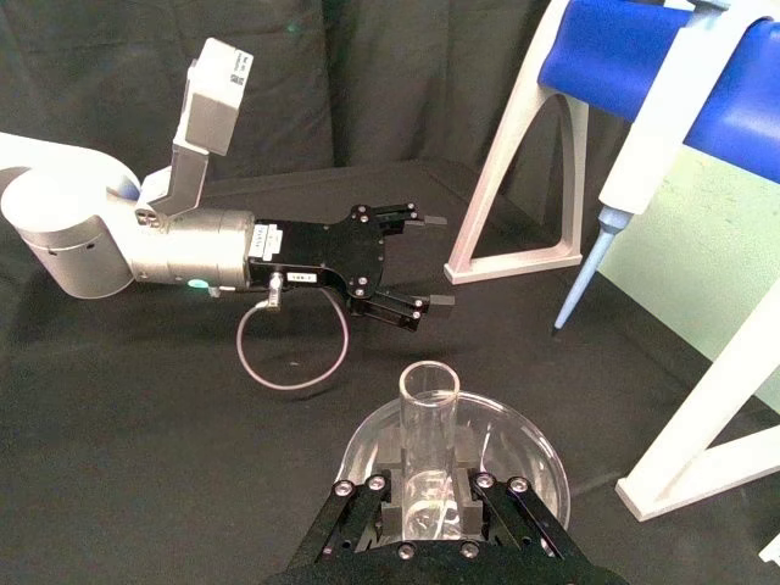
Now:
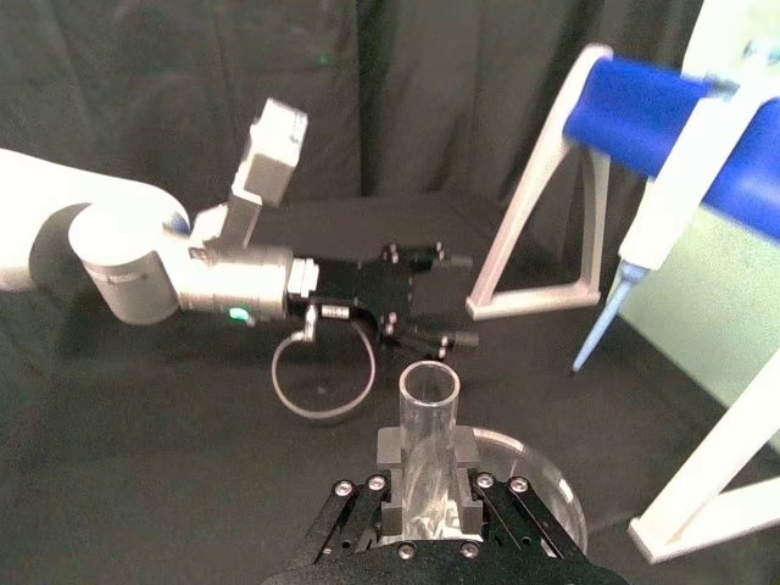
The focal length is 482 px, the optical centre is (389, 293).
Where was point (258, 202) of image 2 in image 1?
[205, 153]
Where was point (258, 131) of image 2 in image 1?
[197, 72]
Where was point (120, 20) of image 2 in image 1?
out of view
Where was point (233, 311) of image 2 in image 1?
[192, 282]
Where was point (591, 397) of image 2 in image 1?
[574, 359]
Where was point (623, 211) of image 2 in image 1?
[603, 173]
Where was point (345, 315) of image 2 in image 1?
[312, 280]
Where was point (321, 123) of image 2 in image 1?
[287, 89]
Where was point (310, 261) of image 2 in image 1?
[273, 226]
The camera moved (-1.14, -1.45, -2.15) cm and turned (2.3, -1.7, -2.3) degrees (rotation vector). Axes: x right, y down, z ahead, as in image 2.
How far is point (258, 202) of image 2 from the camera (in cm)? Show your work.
Match in image 1: (205, 153)
Lens distortion: small
Without the rotation = (205, 153) rotated by (-2.3, 1.7, 2.3) degrees = (228, 168)
Disparity in y = 168 − 202 = -34 px
Pixels from centre = 168 − 293 = -125 px
Depth = (focal length × move down − pixels from centre × move ahead) ÷ disparity = (482 × (-1.45) − (-125) × (-2.15)) ÷ (-34) = (-698.9 − 268.75) ÷ (-34) = -967.65 ÷ (-34) = 28.5 cm
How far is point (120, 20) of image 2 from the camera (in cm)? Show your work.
Match in image 1: out of view, so can't triangulate
Depth ≈ 60.5 cm
